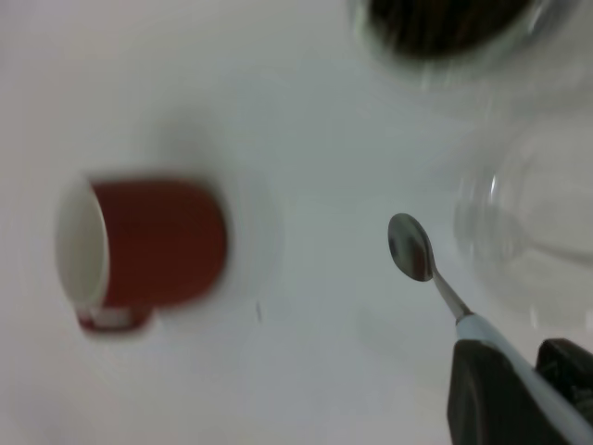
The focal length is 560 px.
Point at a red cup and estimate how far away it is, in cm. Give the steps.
Location: (141, 243)
Edge pixels: (56, 259), (226, 249)
Apparent size = sqrt((226 - 56)^2 + (259 - 249)^2) = 170 px
Real size: about 11.0 cm
Distance = focal length * real size / apparent size = 560 * 11.0 / 170 = 36.2 cm
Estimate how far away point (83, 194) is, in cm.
34.8
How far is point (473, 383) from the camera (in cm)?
10.4
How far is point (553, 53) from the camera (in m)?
0.232
